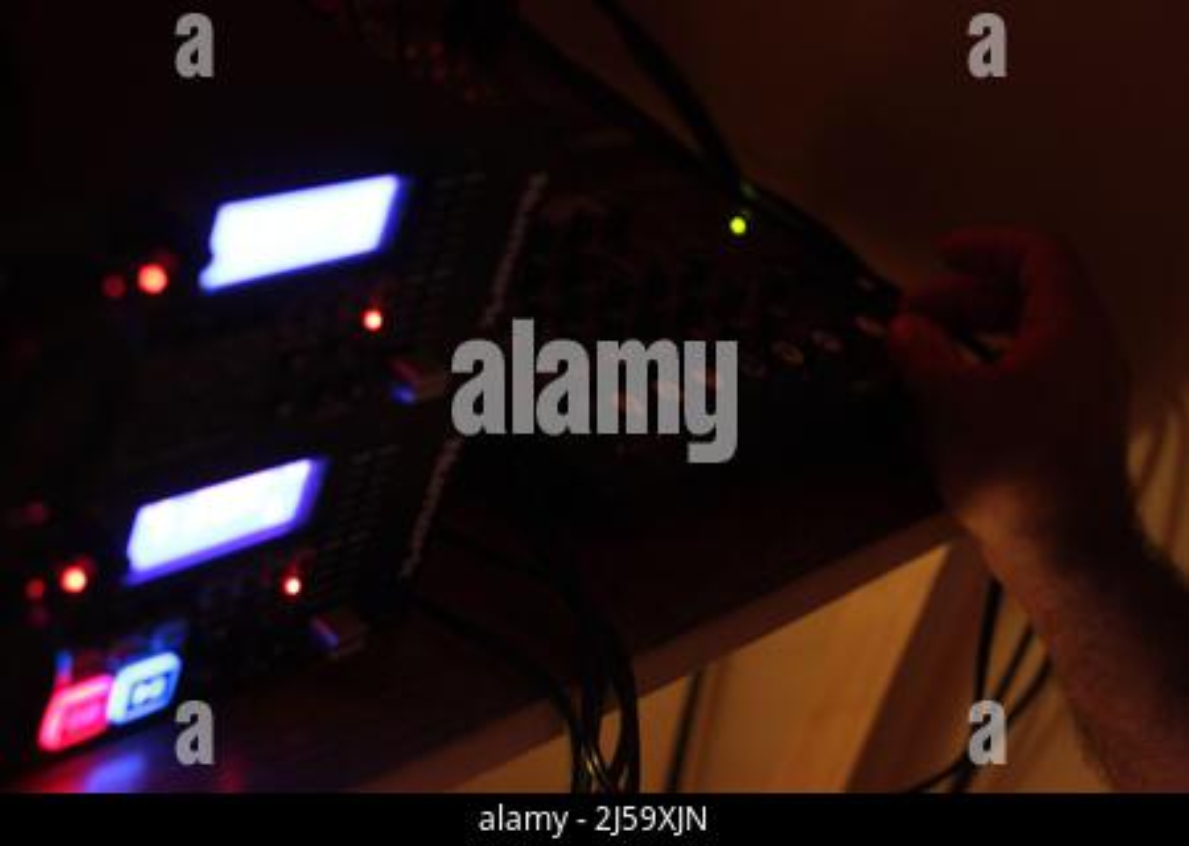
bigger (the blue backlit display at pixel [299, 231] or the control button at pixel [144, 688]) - The blue backlit display.
